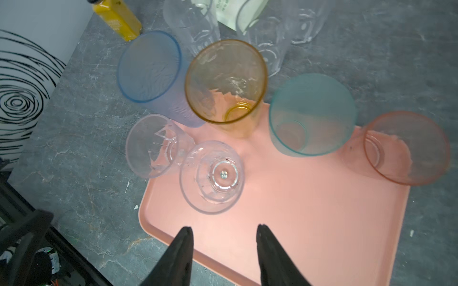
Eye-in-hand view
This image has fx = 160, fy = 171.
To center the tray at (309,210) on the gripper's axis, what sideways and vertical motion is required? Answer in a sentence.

It's 134mm right and 111mm down.

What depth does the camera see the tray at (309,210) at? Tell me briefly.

246mm.

